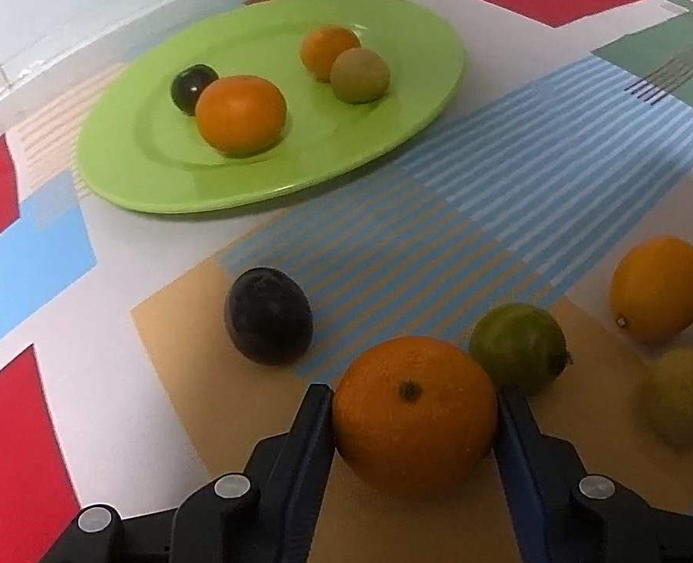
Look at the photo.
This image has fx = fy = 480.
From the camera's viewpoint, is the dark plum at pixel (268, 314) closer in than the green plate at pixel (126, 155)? yes
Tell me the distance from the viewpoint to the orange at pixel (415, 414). approximately 10 centimeters
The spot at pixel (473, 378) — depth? approximately 10 centimeters
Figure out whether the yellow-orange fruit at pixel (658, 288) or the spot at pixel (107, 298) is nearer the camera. the yellow-orange fruit at pixel (658, 288)
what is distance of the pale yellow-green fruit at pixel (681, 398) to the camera approximately 10 centimeters
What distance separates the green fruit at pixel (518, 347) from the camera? approximately 12 centimeters
